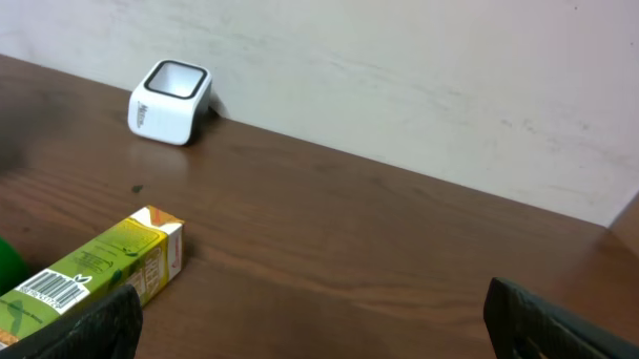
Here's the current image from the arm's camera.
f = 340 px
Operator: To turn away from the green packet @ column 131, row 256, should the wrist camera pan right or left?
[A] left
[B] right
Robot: [B] right
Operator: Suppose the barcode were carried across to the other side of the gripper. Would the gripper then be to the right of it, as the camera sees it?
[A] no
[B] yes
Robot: [A] no
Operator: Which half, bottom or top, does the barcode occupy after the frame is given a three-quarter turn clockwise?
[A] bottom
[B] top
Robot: [A] bottom
